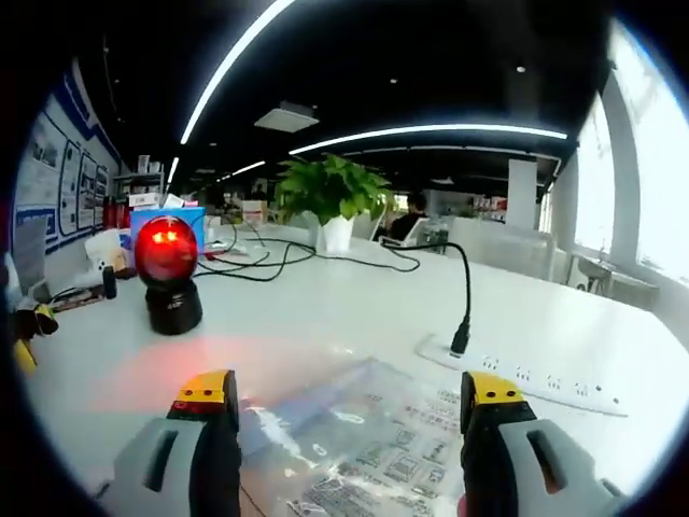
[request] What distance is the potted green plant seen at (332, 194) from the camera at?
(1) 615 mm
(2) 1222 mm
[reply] (1) 615 mm
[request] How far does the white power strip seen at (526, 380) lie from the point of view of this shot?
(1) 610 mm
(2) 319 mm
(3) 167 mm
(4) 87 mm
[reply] (3) 167 mm
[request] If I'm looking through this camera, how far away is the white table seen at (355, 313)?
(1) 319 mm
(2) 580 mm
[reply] (1) 319 mm
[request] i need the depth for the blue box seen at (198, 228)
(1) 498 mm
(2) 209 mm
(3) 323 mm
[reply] (1) 498 mm
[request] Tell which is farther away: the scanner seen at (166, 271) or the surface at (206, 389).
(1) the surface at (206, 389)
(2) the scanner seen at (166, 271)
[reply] (2) the scanner seen at (166, 271)
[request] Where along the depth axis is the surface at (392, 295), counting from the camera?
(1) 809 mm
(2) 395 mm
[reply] (2) 395 mm
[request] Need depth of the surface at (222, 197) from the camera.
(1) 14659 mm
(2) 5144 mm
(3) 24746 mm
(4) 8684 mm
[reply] (2) 5144 mm
